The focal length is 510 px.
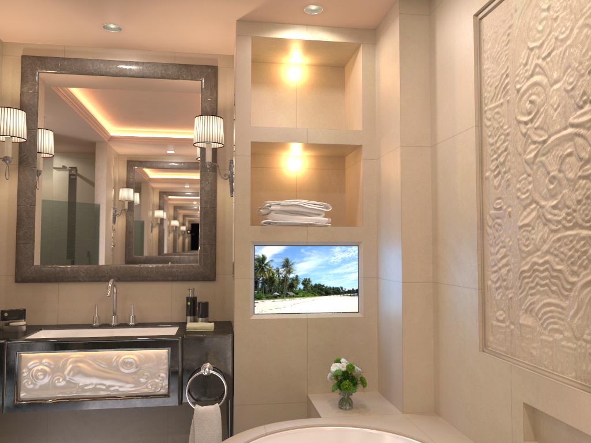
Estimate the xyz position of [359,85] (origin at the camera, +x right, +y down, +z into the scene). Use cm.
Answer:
(36, -75, 284)

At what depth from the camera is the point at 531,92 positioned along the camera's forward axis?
170 cm

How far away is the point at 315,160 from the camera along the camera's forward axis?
311cm

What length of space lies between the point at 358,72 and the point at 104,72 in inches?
58.8

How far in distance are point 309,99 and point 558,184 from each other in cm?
183

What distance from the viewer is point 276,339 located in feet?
8.69

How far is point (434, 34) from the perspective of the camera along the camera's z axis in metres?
2.40

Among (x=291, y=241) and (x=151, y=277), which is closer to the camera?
(x=291, y=241)

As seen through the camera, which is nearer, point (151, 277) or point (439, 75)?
point (439, 75)

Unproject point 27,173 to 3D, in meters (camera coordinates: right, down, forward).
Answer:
(-1.53, -0.28, 2.93)

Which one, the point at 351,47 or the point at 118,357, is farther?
the point at 351,47

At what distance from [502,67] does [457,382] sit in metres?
1.27

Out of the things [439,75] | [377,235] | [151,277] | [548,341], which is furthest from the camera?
[151,277]

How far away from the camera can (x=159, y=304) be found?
304cm

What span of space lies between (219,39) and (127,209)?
3.69 ft

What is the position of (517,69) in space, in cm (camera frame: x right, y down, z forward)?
(77, -53, 179)

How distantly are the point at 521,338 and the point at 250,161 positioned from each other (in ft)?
5.07

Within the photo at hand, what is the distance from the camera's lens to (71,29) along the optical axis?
282cm

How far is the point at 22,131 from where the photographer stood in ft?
8.89

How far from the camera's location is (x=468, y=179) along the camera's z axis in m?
2.06

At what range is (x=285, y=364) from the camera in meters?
2.65

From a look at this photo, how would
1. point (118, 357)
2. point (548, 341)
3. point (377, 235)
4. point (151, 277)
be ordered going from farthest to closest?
point (151, 277) > point (377, 235) > point (118, 357) > point (548, 341)

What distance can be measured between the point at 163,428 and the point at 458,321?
1.77 meters
